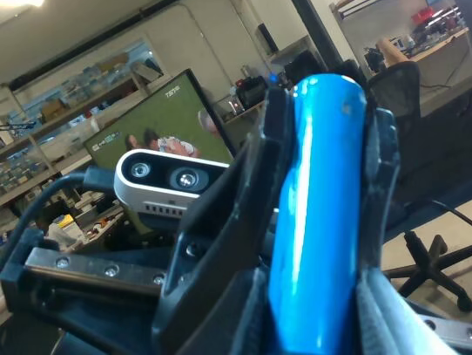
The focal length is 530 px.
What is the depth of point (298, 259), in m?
0.100
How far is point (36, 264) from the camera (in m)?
0.177
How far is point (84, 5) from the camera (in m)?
5.126
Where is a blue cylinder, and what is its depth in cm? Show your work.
Pixel: (317, 199)
Opposite edges: (278, 211), (359, 218)
Size in the image = sqrt((359 - 278)**2 + (218 - 211)**2) = 81 px
True size ~ 1.7 cm
Distance = focal length * true size / size in the image = 530 * 1.7 / 81 = 11.1 cm
